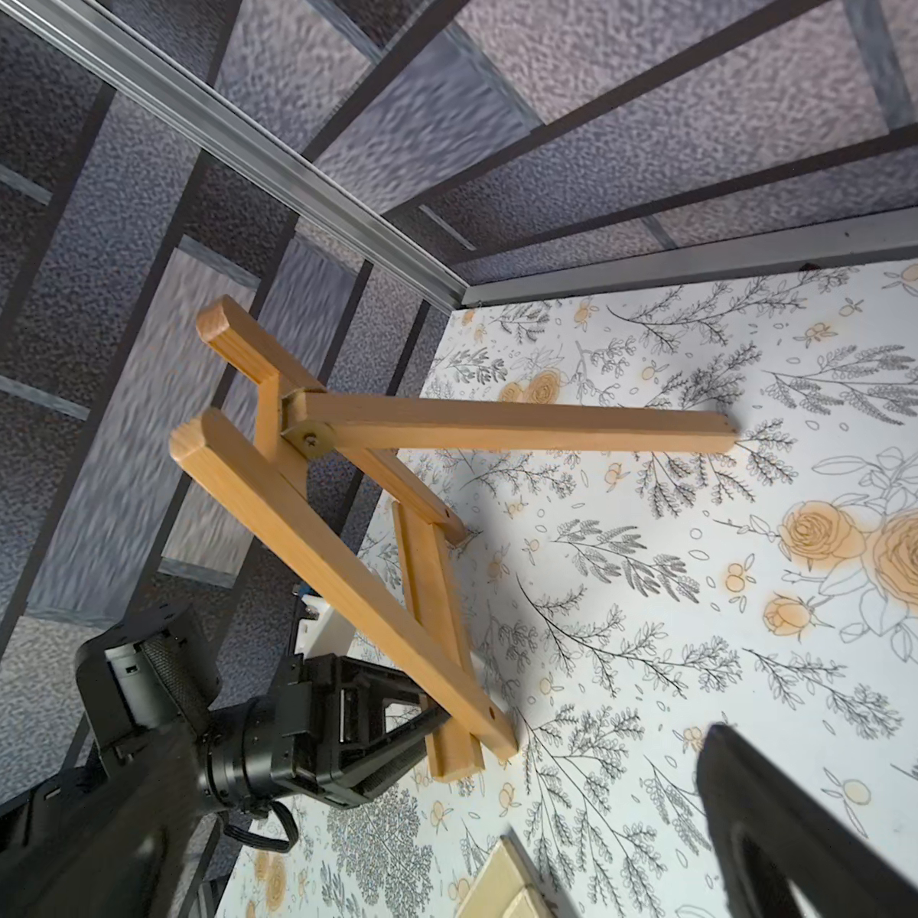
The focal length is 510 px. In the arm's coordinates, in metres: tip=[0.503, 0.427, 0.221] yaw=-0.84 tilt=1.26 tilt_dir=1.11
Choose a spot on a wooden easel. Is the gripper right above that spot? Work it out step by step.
Wooden easel: pixel (309, 422)
Where the gripper would land: (837, 813)
Gap right in the image ~ -0.077 m
Gap up in the image ~ 0.120 m
Image right, in the arm's axes = (cos(yaw), sin(yaw)) = (cos(-0.84), sin(-0.84)) = (0.667, -0.745)
Image up, in the arm's axes = (-sin(yaw), cos(yaw)) = (0.745, 0.667)
Move = gap right * image right + gap up * image up = -0.077 * (0.667, -0.745) + 0.120 * (0.745, 0.667) = (0.038, 0.137) m
Target = tip + move = (0.503, 0.427) + (0.038, 0.137) = (0.541, 0.564) m
Length of the move = sqrt(0.038**2 + 0.137**2) = 0.142 m
Lined up (within 0.02 m)? 0.142 >= 0.02, so no
